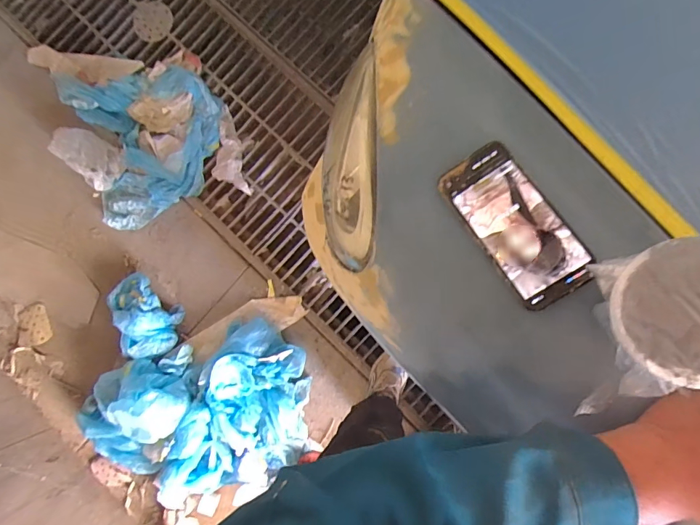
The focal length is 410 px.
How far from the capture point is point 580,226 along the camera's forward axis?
383 mm

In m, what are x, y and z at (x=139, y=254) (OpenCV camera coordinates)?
(-0.739, -0.029, 1.447)

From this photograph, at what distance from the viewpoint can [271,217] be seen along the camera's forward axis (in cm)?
142.6

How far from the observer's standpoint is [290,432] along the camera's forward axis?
134.8 centimetres

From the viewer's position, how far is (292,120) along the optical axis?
56.21 inches

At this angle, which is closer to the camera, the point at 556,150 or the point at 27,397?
the point at 556,150

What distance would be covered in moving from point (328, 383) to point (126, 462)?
2.300ft

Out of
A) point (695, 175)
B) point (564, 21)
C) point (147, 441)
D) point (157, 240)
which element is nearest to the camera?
point (695, 175)

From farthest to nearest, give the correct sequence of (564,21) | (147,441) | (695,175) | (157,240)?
(157,240)
(147,441)
(564,21)
(695,175)

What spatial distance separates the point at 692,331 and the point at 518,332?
14.7 centimetres

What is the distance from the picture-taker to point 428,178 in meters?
0.429

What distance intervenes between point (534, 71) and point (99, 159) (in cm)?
143.6

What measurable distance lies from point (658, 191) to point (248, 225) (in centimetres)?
121.2

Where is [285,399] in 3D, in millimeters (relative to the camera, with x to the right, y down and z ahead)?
(-205, 438, 1315)

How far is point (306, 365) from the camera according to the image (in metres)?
1.369

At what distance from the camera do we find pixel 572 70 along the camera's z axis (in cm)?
40.8

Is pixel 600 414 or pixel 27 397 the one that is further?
pixel 27 397

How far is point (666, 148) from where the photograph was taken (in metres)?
0.370

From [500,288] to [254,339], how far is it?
1053 millimetres

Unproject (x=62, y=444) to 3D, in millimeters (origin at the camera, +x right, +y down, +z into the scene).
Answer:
(-1048, 666, 1501)

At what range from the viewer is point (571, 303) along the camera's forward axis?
0.375 metres

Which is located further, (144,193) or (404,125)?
(144,193)

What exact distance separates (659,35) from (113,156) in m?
1.540
